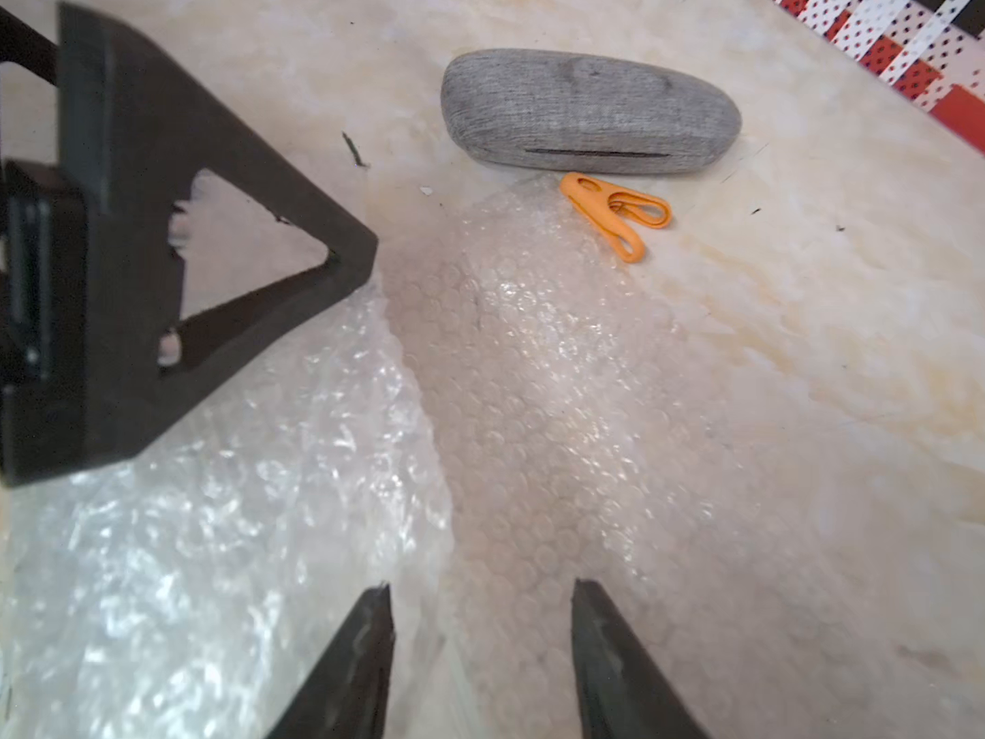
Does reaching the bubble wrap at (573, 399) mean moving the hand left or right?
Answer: Right for the bubble wrap at (573, 399).
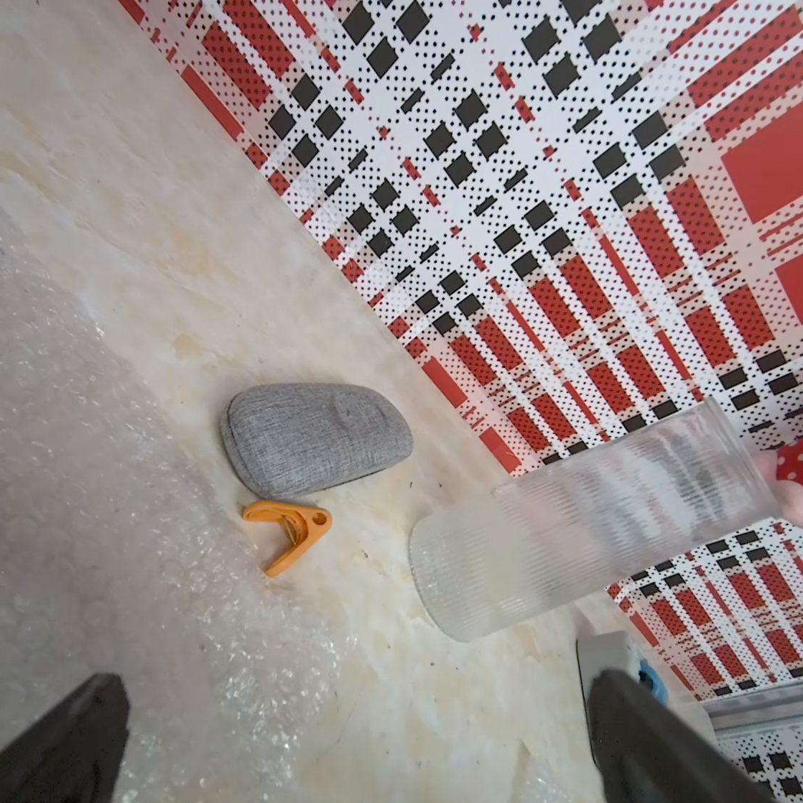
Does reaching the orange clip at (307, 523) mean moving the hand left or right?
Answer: Left for the orange clip at (307, 523).
